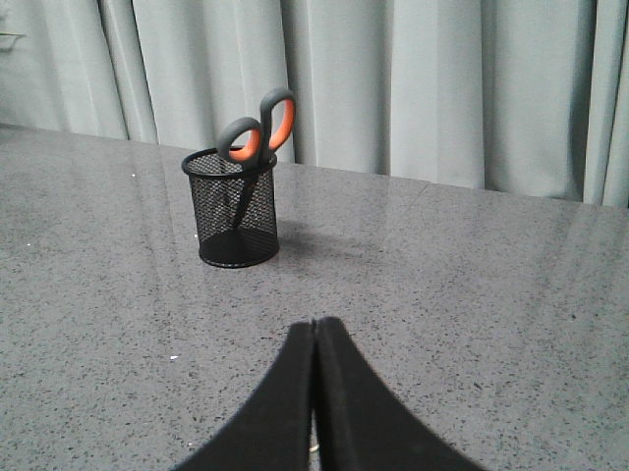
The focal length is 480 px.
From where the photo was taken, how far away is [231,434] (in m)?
0.07

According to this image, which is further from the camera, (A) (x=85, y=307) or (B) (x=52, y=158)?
(B) (x=52, y=158)

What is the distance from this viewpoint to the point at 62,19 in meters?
0.84

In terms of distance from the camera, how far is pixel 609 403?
301 mm

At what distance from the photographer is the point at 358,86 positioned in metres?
0.66

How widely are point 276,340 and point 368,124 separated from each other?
1.316ft

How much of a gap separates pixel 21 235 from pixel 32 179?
19.9 cm

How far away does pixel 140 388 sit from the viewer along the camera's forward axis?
32.3 centimetres

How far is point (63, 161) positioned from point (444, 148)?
58.6cm

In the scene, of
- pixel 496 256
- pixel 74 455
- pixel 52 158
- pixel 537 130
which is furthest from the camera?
pixel 52 158

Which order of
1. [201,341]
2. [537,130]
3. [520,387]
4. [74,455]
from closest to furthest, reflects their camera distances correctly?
[74,455]
[520,387]
[201,341]
[537,130]

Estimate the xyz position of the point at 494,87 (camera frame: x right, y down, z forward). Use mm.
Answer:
(221, -172, 606)

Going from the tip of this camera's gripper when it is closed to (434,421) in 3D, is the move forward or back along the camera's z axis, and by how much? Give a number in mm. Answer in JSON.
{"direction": "forward", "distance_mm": 175}

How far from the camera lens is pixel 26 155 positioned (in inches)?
31.58

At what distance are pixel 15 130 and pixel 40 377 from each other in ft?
2.62

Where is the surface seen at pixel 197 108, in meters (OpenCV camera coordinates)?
(-0.198, -0.190, 0.787)

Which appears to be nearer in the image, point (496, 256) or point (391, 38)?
point (496, 256)

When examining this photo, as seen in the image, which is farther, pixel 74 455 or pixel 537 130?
pixel 537 130

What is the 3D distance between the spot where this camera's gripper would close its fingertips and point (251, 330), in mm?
267

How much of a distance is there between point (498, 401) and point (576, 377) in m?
0.06

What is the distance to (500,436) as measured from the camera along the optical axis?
0.925 ft

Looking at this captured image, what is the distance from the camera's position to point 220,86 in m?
0.78

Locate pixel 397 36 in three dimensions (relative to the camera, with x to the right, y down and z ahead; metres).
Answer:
(0.099, -0.237, 0.607)

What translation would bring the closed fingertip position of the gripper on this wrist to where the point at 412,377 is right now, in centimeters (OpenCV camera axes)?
(6.3, 7.1, 20.8)

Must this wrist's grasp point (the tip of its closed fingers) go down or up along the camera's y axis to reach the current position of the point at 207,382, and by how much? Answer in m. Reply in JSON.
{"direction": "down", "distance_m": 0.074}

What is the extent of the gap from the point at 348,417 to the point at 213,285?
0.37 m

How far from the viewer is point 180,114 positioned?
800mm
